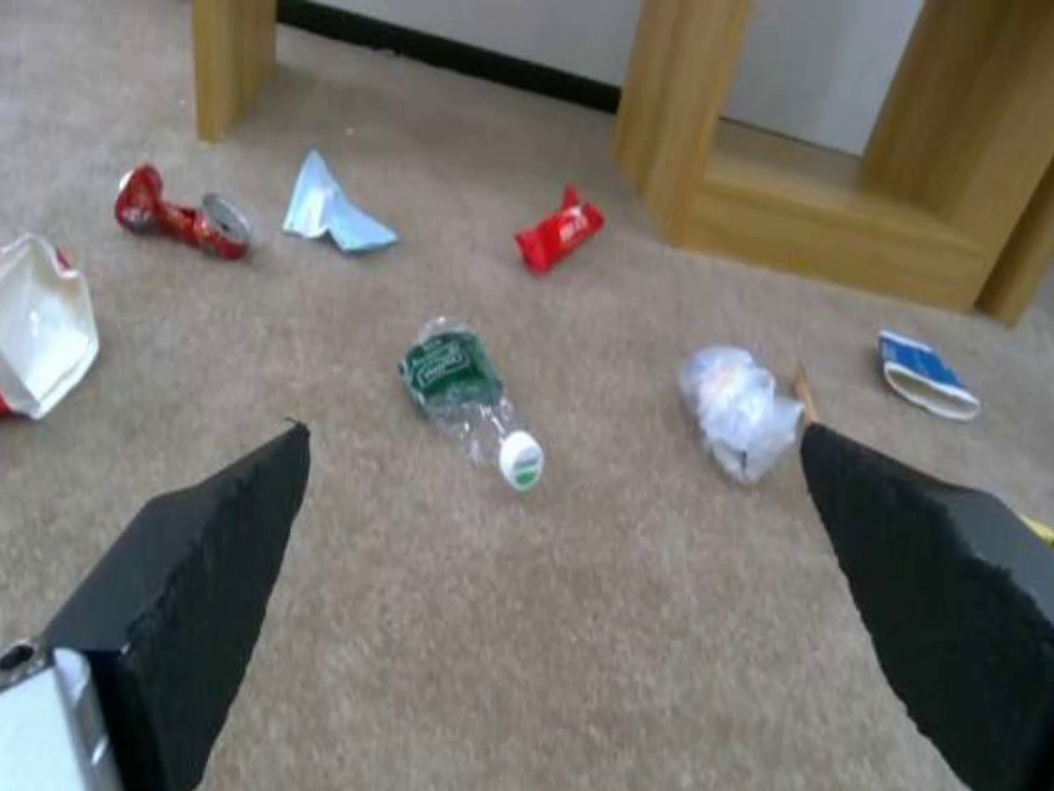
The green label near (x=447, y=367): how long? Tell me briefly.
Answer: Measured end to end, the green label near (x=447, y=367) is approximately 8.0 cm.
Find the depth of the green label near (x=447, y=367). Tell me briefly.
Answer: The camera is separated from the green label near (x=447, y=367) by 50.8 cm.
